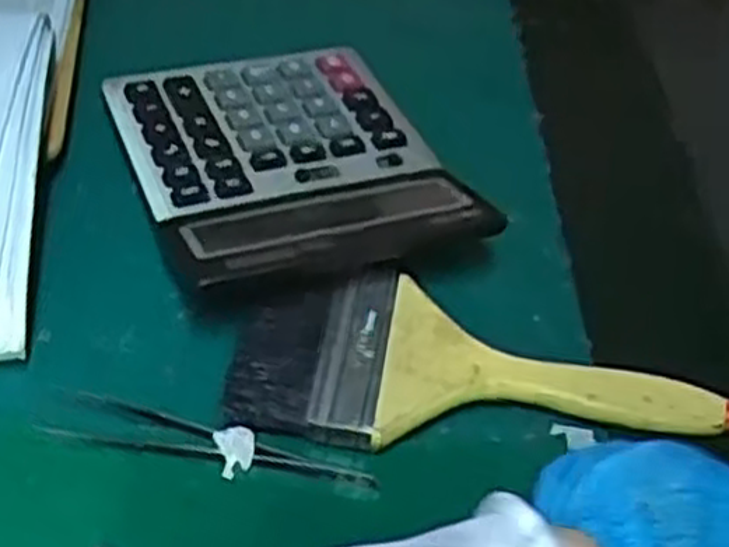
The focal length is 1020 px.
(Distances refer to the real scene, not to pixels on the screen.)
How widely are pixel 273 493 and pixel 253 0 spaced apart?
1.919 feet

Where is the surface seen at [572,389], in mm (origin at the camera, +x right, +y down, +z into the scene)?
(86, 48, 422)

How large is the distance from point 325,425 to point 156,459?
6.6 cm

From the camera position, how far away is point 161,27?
91.3cm

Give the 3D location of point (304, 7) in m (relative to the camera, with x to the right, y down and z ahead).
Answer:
(-0.050, -0.219, 0.850)

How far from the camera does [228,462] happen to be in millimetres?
385

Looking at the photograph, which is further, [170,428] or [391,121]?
[391,121]

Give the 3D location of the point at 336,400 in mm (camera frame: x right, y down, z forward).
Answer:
(-11, 50, 398)

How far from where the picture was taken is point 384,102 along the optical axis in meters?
0.549

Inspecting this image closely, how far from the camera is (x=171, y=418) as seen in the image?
397 mm

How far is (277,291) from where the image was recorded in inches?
17.16

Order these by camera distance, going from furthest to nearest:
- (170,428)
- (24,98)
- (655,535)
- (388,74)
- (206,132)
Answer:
(388,74) → (206,132) → (24,98) → (170,428) → (655,535)

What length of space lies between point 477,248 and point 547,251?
0.048 metres

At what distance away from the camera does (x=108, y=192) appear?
1.618ft

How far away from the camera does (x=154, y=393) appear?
40.7 centimetres

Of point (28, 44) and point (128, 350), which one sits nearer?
point (128, 350)

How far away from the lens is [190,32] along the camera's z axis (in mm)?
929

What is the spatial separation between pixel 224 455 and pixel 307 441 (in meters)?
0.033

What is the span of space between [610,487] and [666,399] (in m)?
0.095

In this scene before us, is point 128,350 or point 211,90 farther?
point 211,90

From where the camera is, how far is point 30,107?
464mm

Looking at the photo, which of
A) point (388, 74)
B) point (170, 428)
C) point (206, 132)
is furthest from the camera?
point (388, 74)

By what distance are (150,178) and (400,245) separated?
12.8 centimetres
